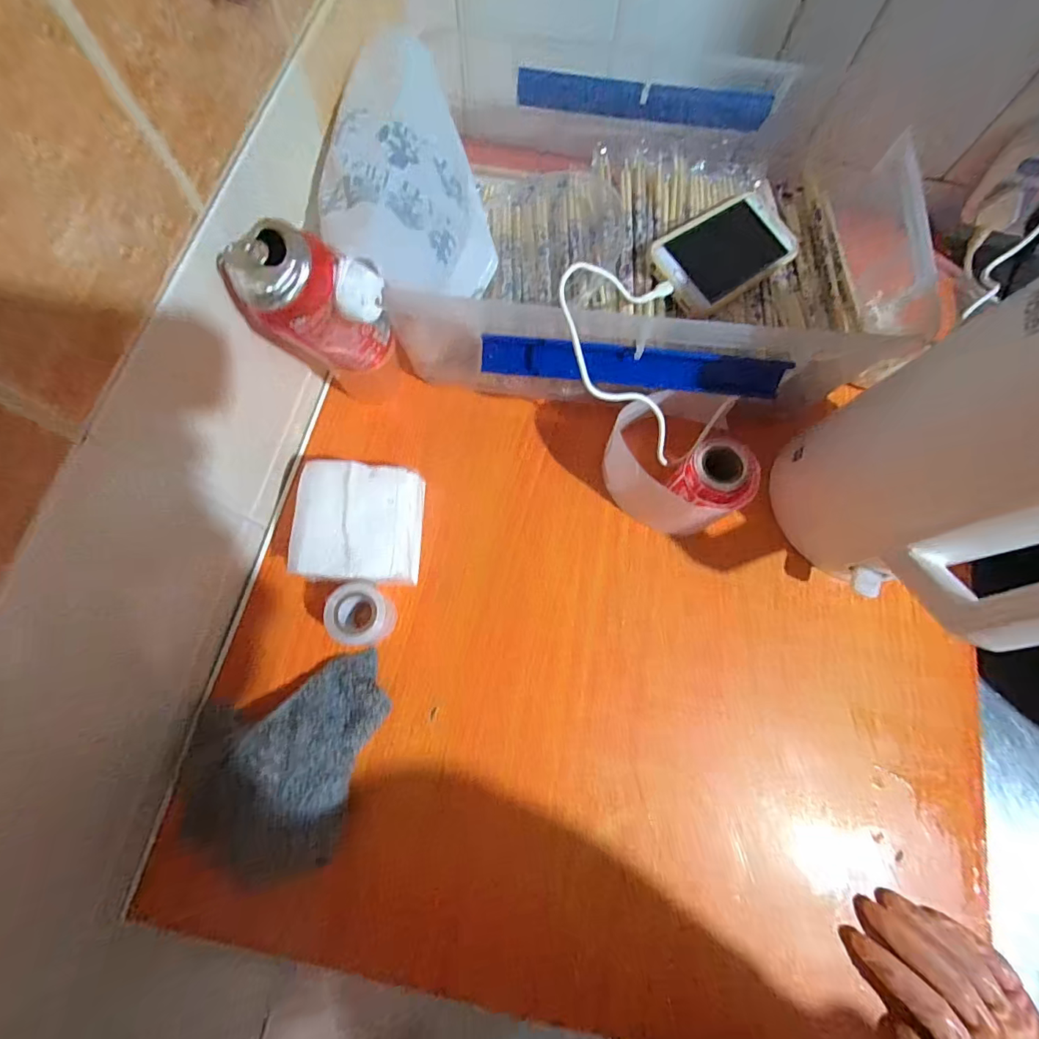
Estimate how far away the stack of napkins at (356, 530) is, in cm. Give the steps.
Edge pixels: (291, 522), (422, 522)
Actual span across the view ~ 10.9 cm
Span in the image = 422 - 291 = 131 px
Focal length ~ 450 px
Depth = focal length * actual span / span in the image = 450 * 10.9 / 131 = 37.4 cm
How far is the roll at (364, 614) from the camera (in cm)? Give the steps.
Edge pixels: (322, 614), (396, 614)
Actual span across the view ~ 5.9 cm
Span in the image = 396 - 322 = 74 px
Depth = focal length * actual span / span in the image = 450 * 5.9 / 74 = 35.9 cm
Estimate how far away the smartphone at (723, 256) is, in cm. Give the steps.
Edge pixels: (672, 297), (786, 224)
Actual span across the view ~ 11.8 cm
Span in the image = sqrt((786 - 672)**2 + (297 - 224)**2) = 135 px
Depth = focal length * actual span / span in the image = 450 * 11.8 / 135 = 39.3 cm
